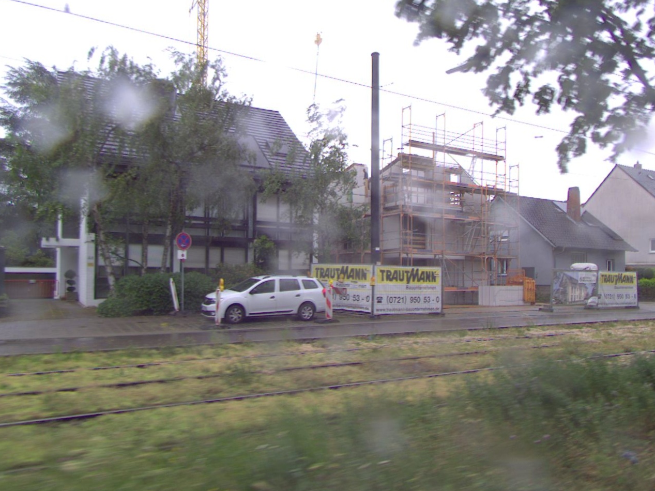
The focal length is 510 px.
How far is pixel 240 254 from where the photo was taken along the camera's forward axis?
83.8 ft

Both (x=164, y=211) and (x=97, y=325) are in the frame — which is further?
(x=164, y=211)

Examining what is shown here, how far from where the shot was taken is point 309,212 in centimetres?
2424

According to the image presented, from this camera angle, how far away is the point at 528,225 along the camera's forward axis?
128 feet

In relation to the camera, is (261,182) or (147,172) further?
(261,182)

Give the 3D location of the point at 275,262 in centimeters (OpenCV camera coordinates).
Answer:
(-270, 84, 2642)

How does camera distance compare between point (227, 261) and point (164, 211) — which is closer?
point (164, 211)

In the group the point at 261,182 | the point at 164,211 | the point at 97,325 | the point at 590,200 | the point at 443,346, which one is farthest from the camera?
the point at 590,200

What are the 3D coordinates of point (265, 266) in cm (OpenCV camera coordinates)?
(-296, 96, 2424)

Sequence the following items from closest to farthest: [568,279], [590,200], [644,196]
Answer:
[568,279] < [644,196] < [590,200]

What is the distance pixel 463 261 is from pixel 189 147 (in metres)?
21.5

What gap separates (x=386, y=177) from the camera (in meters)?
30.1

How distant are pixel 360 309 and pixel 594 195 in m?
40.5

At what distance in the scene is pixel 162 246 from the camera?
19661 millimetres

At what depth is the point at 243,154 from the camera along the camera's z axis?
21.0 meters

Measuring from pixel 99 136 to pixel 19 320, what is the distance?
19.8 feet

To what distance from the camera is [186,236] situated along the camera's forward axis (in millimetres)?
18313

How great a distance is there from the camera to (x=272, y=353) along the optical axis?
31.9 ft

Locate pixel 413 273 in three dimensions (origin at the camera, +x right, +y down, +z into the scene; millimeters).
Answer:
(3321, 1065, 19869)

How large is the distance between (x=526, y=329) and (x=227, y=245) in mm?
15358

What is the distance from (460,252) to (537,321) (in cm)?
1606

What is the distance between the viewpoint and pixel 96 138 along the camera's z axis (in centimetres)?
1727

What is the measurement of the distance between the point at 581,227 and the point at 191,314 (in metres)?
34.2
